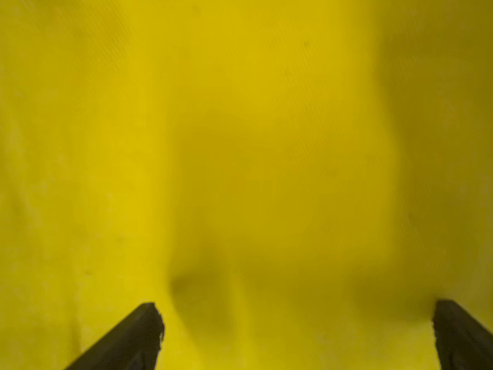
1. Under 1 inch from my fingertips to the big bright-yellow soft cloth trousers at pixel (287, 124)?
No
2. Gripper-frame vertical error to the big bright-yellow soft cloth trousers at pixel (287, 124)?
5.6 cm up
